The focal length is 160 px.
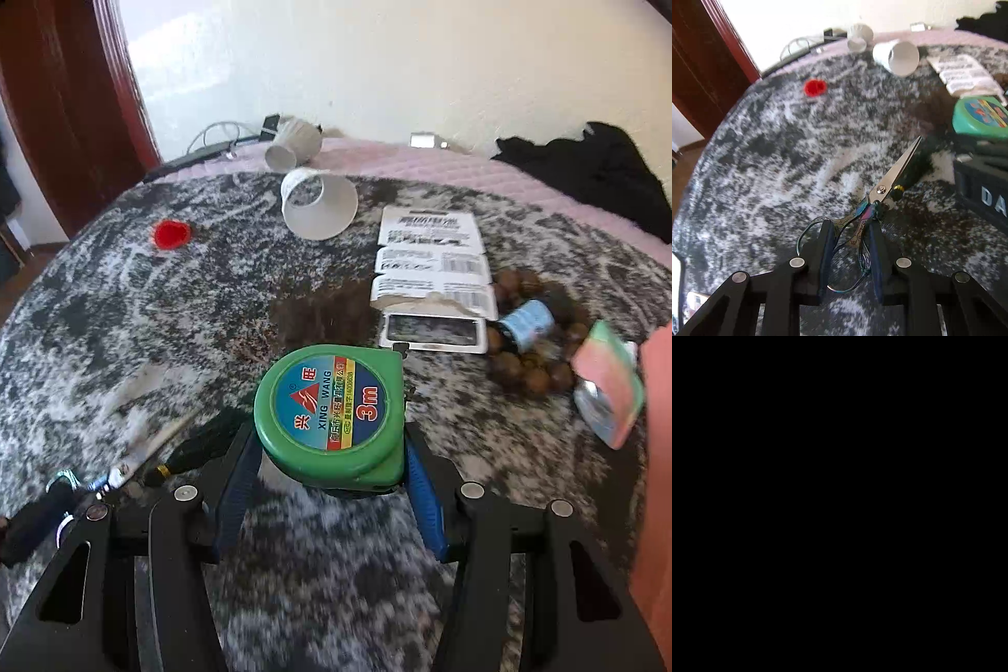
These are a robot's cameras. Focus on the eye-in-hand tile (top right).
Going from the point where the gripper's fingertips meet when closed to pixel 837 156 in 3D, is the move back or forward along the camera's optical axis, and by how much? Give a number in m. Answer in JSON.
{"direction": "forward", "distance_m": 0.068}

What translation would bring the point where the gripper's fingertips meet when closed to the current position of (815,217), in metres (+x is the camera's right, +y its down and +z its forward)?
(-0.032, 0.009, 0.033)

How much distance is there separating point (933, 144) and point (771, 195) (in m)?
0.194

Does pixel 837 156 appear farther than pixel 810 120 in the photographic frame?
No

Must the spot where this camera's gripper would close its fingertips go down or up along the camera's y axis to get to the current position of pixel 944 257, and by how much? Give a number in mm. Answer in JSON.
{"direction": "down", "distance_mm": 32}

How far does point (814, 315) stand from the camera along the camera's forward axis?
0.108m

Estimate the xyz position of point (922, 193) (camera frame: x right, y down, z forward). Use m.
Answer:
(0.073, 0.023, 0.142)

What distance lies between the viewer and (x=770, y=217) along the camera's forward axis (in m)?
0.178

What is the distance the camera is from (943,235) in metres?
0.115

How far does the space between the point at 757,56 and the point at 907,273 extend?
2.777 ft

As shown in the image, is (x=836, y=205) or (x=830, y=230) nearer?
(x=830, y=230)

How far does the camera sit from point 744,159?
26.4cm

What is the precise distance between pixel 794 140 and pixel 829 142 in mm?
58

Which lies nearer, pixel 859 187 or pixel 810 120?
pixel 859 187

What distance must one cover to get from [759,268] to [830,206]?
10.5cm

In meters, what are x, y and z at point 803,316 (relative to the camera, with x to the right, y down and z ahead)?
(-0.035, 0.130, 0.109)

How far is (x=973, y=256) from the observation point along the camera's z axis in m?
0.095

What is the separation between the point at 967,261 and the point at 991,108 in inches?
4.79

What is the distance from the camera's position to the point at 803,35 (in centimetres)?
48.9

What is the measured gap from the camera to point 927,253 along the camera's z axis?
112 mm

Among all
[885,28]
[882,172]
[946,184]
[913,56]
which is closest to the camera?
[946,184]

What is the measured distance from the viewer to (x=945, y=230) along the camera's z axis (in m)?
0.117

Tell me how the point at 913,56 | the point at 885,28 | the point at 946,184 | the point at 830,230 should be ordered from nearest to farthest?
the point at 830,230 < the point at 946,184 < the point at 913,56 < the point at 885,28

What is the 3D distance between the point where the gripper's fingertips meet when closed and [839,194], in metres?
0.042

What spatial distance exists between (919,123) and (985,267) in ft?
0.554

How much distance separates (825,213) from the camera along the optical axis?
0.530ft

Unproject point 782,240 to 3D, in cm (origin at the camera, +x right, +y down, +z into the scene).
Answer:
(-5.9, 7.3, 15.9)
